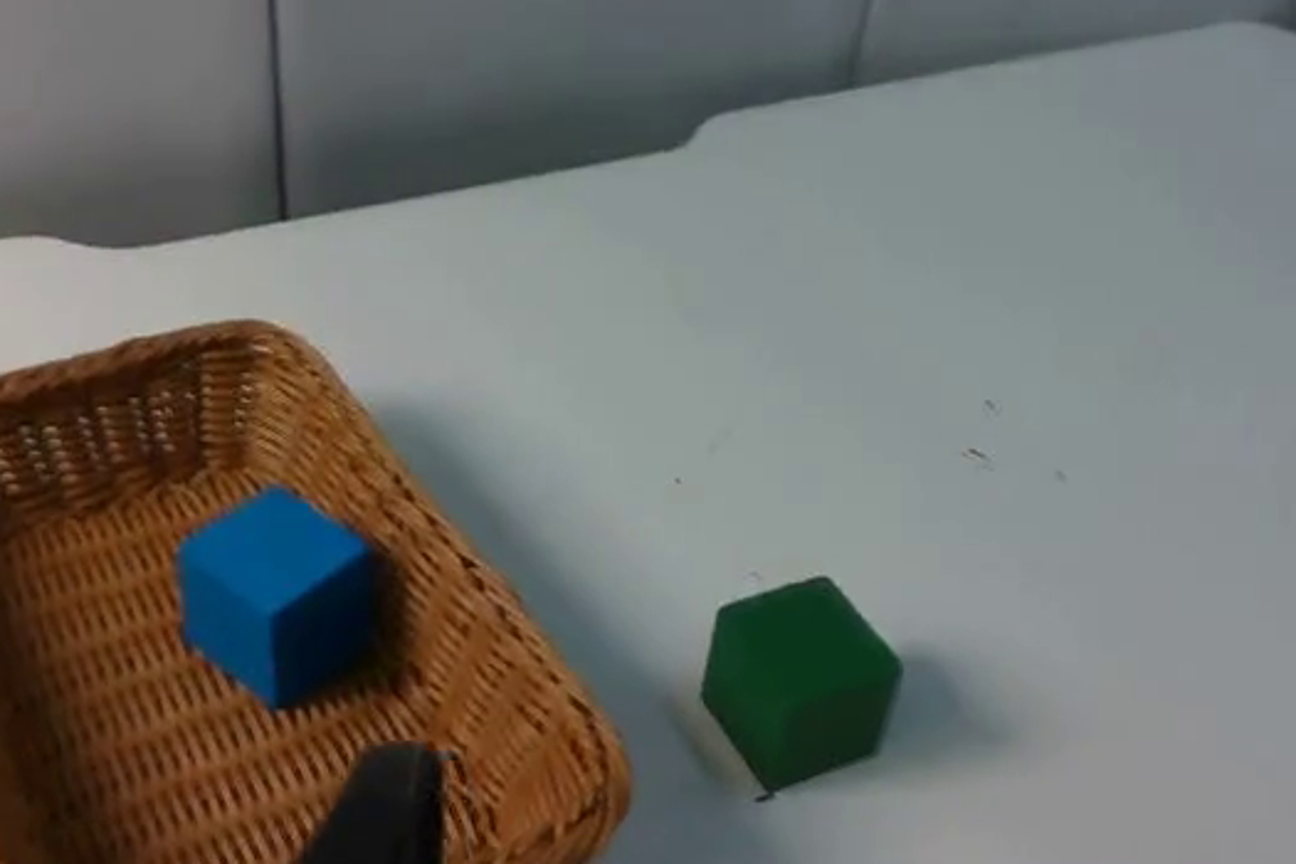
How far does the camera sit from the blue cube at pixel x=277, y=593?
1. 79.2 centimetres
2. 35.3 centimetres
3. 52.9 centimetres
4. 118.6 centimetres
3
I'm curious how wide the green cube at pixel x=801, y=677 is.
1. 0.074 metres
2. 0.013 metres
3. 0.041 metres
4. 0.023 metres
1
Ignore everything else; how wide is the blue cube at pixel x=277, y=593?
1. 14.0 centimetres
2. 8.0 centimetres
2
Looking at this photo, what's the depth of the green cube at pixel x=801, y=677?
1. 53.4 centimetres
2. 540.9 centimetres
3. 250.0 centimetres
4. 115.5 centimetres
1
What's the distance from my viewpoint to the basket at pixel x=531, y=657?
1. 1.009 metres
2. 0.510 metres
2
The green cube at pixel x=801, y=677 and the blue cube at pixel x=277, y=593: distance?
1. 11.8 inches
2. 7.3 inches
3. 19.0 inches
2
